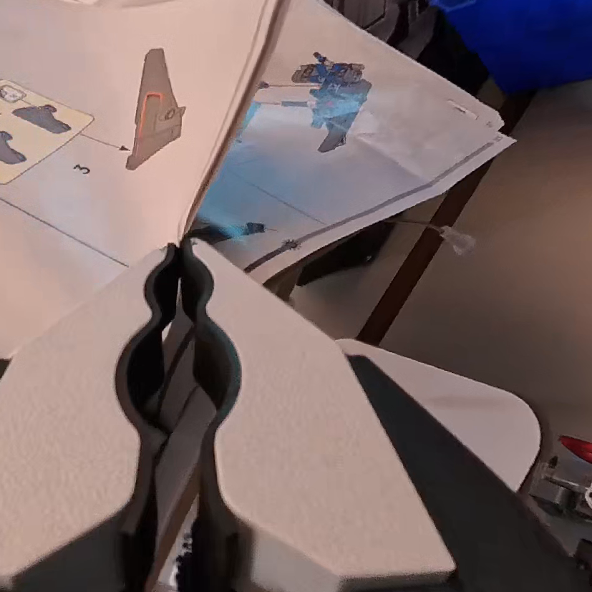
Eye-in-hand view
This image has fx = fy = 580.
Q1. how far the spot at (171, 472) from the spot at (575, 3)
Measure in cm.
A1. 37.9 centimetres

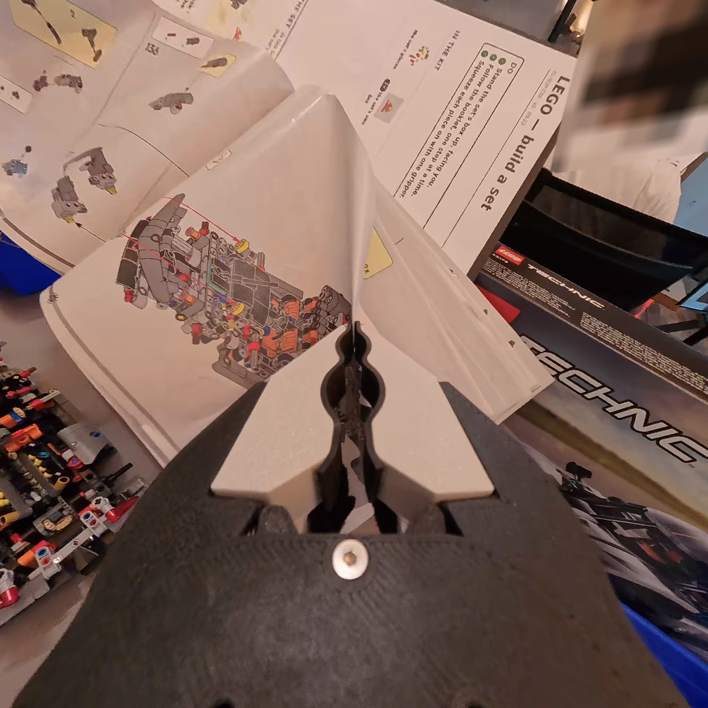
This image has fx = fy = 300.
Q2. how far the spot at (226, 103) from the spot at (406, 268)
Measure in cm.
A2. 15.8 centimetres

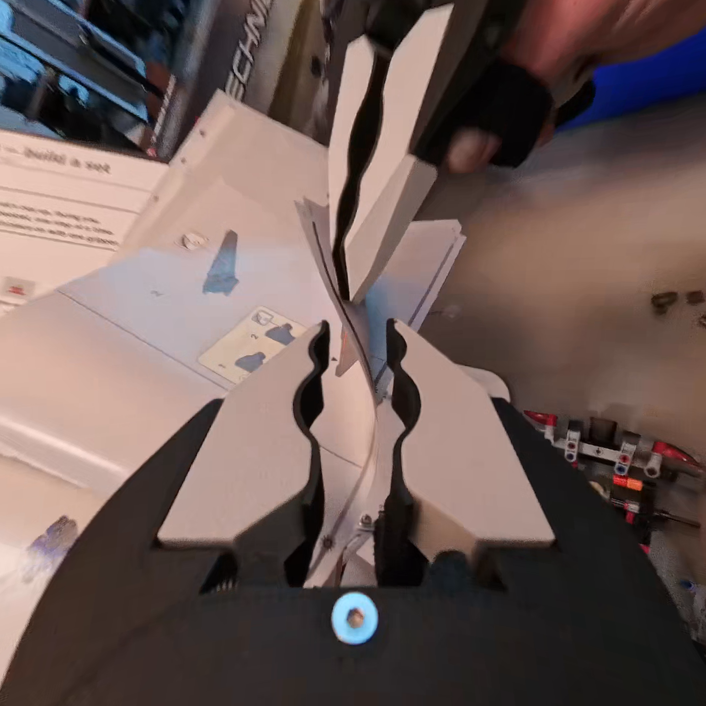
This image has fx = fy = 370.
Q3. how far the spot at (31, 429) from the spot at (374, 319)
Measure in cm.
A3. 17.4 centimetres

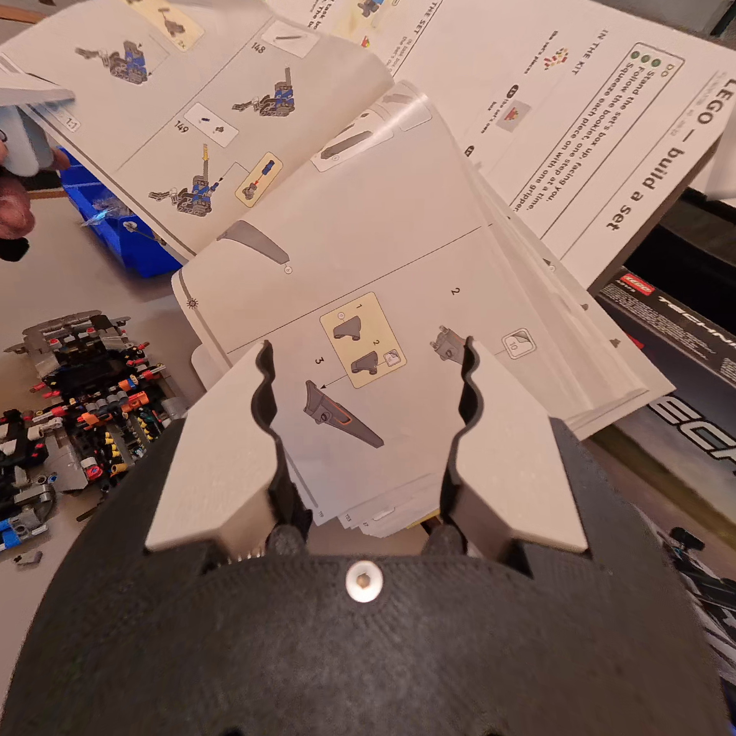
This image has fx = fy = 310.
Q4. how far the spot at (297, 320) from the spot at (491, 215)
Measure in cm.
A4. 14.1 centimetres

